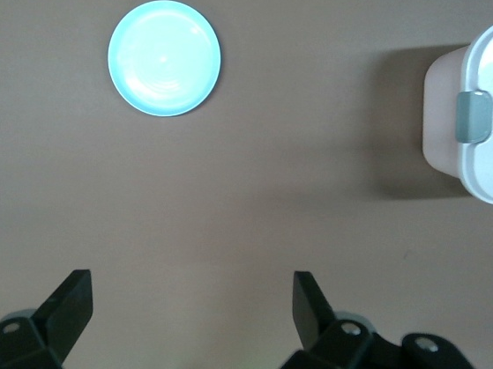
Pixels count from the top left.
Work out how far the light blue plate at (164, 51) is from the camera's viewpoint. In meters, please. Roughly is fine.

Around 0.57 meters.

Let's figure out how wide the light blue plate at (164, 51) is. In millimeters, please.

I'd put it at 185 millimeters.

